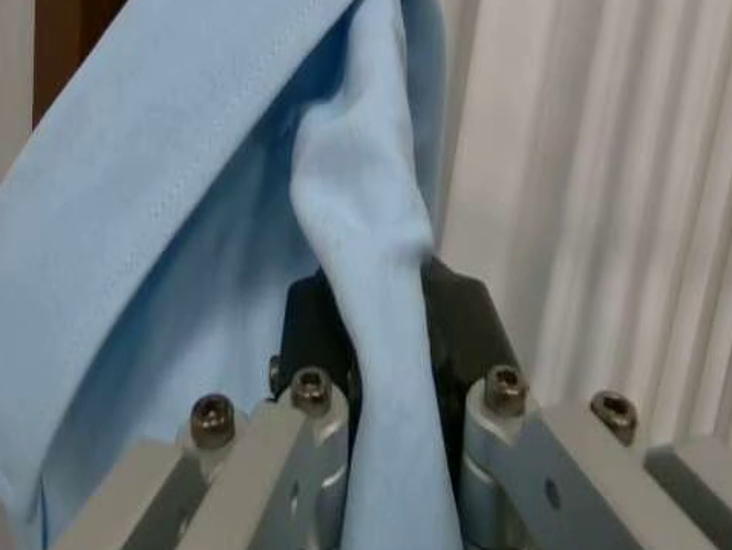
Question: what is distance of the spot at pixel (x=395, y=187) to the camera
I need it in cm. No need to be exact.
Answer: The camera is 11 cm from the spot at pixel (x=395, y=187).

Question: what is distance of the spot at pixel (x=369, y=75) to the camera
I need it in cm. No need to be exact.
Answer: The camera is 12 cm from the spot at pixel (x=369, y=75).

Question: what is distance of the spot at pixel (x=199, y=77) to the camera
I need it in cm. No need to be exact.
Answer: The camera is 12 cm from the spot at pixel (x=199, y=77).

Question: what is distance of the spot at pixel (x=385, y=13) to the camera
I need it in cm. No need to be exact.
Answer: The camera is 12 cm from the spot at pixel (x=385, y=13).

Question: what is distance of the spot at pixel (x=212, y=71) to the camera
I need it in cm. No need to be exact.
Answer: The camera is 12 cm from the spot at pixel (x=212, y=71).

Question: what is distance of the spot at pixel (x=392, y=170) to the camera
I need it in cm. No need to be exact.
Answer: The camera is 11 cm from the spot at pixel (x=392, y=170).

